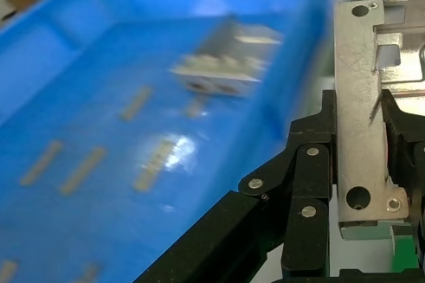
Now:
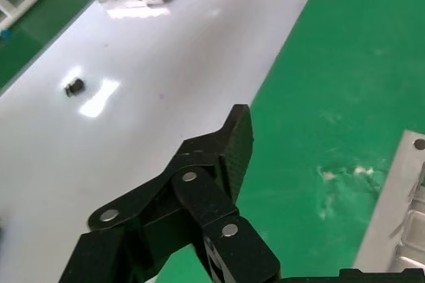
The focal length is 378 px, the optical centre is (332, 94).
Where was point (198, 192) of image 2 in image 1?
on the gripper
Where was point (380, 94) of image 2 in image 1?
out of view
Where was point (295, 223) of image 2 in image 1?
out of view
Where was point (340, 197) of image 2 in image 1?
out of view
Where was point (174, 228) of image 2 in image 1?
on the gripper
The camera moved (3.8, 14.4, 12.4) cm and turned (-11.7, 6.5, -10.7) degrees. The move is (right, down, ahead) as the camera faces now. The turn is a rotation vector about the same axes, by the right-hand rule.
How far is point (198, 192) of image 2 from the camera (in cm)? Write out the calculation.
Same point in image 1: it moves with the camera, so can't triangulate
Estimated depth: about 10.3 cm
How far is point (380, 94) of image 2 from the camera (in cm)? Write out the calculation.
Same point in image 1: out of view, so can't triangulate
Estimated depth: about 28.5 cm
